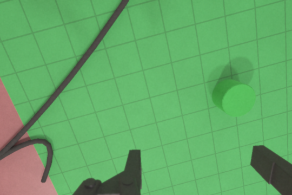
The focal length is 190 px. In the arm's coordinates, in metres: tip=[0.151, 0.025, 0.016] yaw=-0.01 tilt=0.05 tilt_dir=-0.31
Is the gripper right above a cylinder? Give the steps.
Cylinder: pixel (233, 97)
Spot straight below the gripper: (160, 99)
Gap right in the image: about 0.070 m
Gap up in the image: about 0.007 m
Image right, in the arm's axes = (cos(yaw), sin(yaw)) = (cos(-0.01), sin(-0.01)) = (1.000, -0.010)
Image up, in the arm's axes = (-sin(yaw), cos(yaw)) = (0.010, 1.000)
Move = gap right * image right + gap up * image up = 0.070 * (1.000, -0.010) + 0.007 * (0.010, 1.000) = (0.070, 0.006) m
Target = tip + move = (0.151, 0.025) + (0.070, 0.006) = (0.221, 0.031) m
Distance to move = sqrt(0.070^2 + 0.006^2) = 0.070 m
Lined up (within 0.02 m)? 0.070 >= 0.02, so no
